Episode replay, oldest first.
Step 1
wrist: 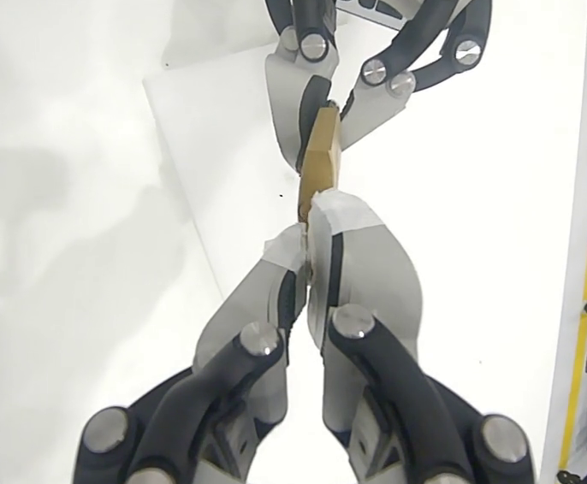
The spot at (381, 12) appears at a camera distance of 9.0 inches.
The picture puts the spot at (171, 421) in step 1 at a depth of 2.9 inches.
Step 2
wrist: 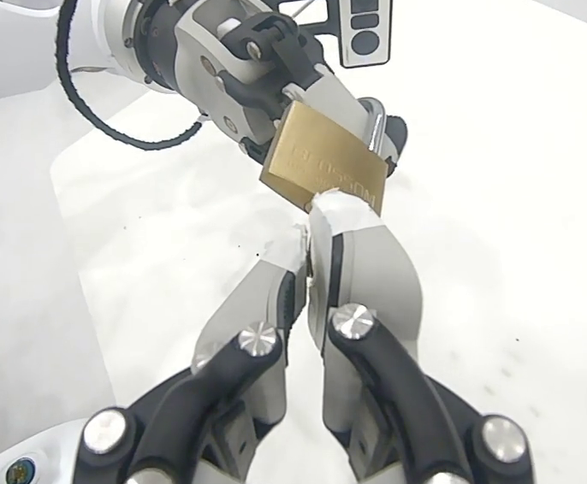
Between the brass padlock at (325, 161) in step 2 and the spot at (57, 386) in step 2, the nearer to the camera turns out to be the brass padlock at (325, 161) in step 2.
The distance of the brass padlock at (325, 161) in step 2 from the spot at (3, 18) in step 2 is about 8.3 inches.
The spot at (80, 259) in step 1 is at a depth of 10.1 inches.
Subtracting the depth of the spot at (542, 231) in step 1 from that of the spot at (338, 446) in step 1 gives -3.1 inches.
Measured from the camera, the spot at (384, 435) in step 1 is 3.1 inches away.
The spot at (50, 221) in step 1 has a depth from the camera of 9.6 inches.
